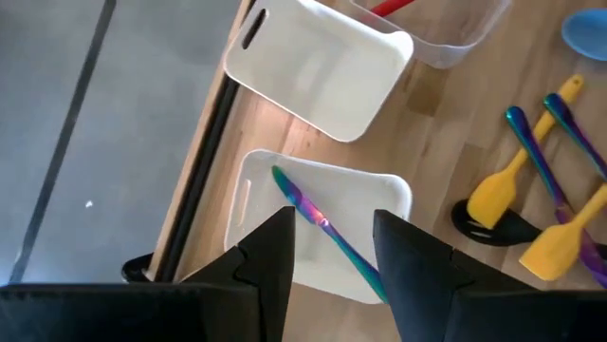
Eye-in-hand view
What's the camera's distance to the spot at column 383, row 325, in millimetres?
About 393 mm
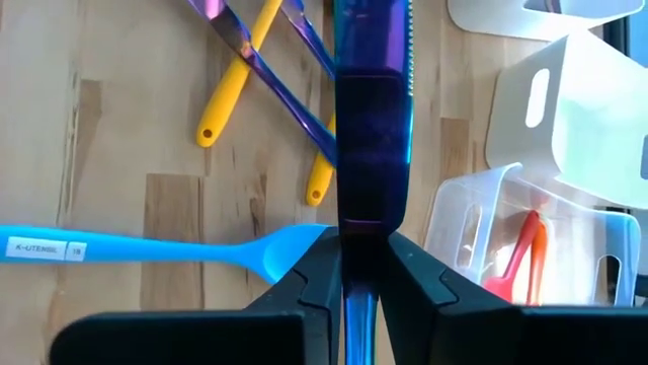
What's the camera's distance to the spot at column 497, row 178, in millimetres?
About 261 mm
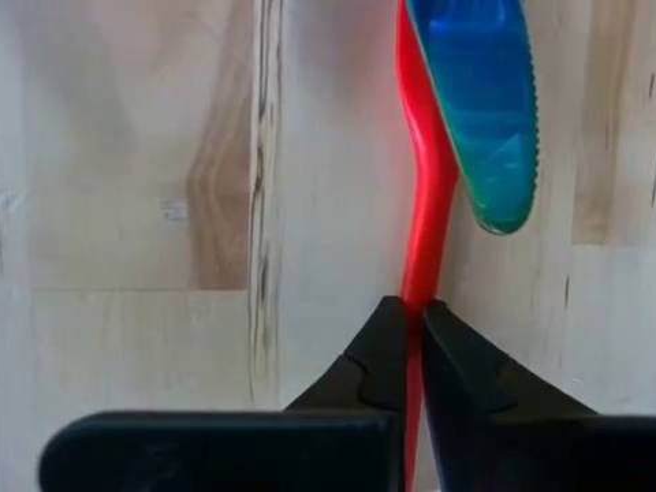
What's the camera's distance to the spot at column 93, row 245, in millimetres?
About 68 mm
